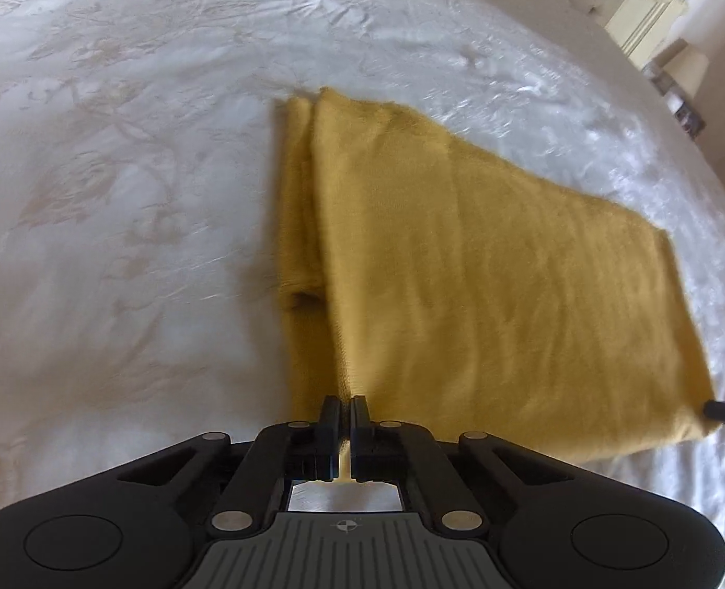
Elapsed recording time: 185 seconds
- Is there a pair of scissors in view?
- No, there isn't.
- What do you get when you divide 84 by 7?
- Dividing 84 by 7 gives 12.
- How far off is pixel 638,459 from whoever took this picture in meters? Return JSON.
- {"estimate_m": 0.210}
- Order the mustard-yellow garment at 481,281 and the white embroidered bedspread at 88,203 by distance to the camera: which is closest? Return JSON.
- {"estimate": "white embroidered bedspread"}
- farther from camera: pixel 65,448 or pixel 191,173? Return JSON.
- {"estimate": "pixel 191,173"}
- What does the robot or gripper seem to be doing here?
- Folding a piece of cloth
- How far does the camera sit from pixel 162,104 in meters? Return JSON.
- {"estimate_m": 0.213}
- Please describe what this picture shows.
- A black gripper is at the edge of a folded mustard-yellow cloth item lying on a pale, shiny patterned bedspread.
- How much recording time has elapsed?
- 185 seconds
